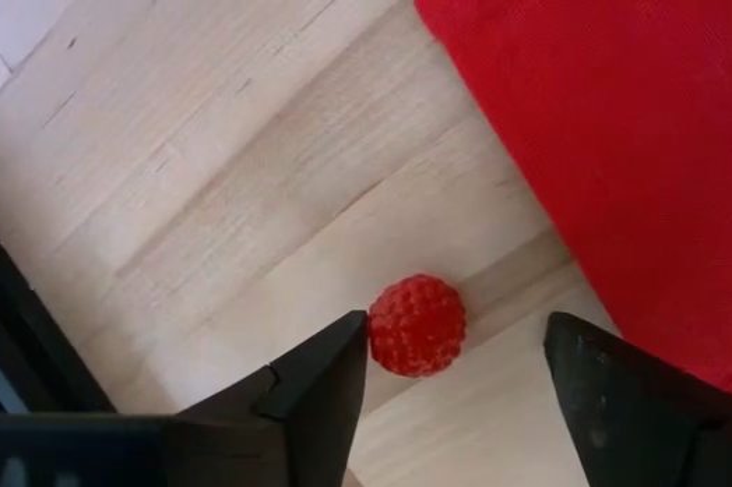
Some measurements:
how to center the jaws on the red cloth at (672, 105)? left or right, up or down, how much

4.0 cm to the right; 5.3 cm up.

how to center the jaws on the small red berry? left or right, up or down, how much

1.0 cm to the left; 1.1 cm up.

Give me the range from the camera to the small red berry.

9.7 cm.

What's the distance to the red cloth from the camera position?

8.8 cm.

